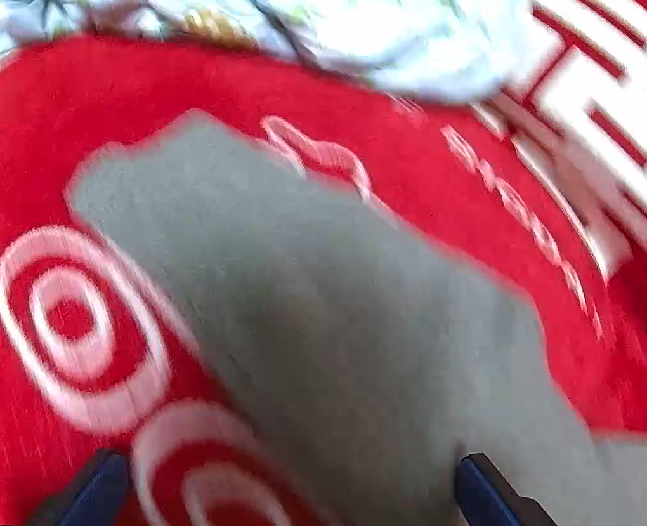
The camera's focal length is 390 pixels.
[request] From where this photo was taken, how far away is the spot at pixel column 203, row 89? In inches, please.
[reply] It's about 6.8 inches away.
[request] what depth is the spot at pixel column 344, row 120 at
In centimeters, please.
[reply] Close to 19.4 centimeters.
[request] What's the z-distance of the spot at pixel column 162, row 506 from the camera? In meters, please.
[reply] Maybe 0.077 meters.
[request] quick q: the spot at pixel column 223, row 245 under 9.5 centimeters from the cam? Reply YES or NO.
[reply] NO
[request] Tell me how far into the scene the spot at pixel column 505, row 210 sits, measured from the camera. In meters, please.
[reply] 0.219 meters from the camera.
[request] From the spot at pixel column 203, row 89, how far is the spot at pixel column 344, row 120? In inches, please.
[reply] Around 2.8 inches.
